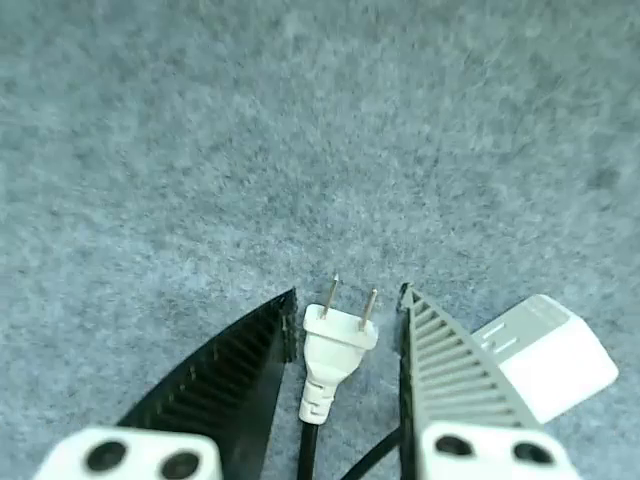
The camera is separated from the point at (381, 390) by 6 in.
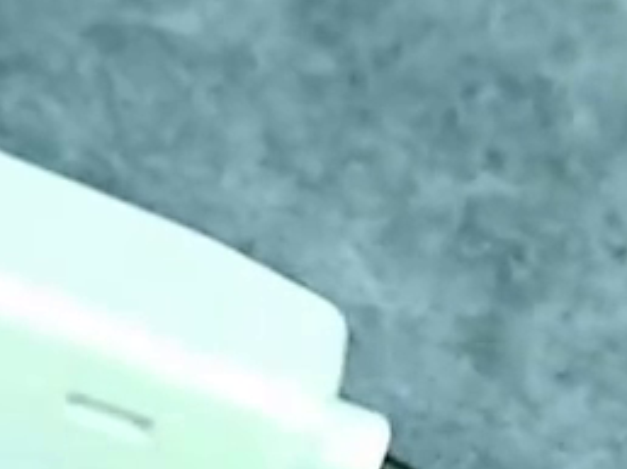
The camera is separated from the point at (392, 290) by 4 in.
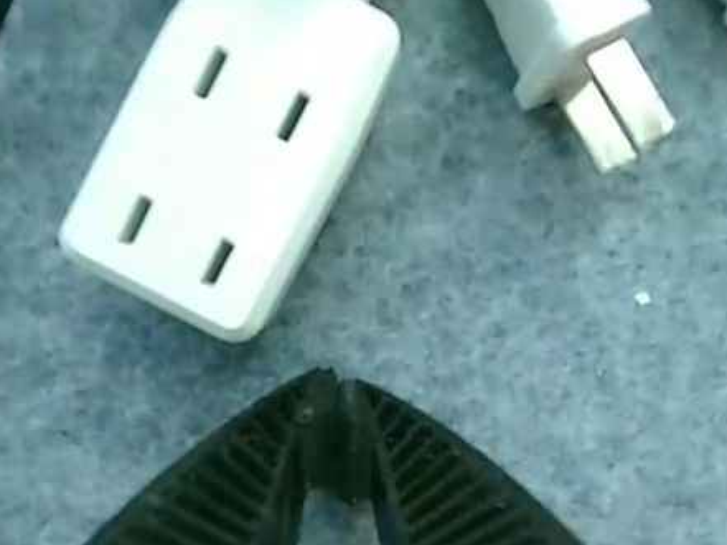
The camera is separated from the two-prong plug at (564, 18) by 4 in.
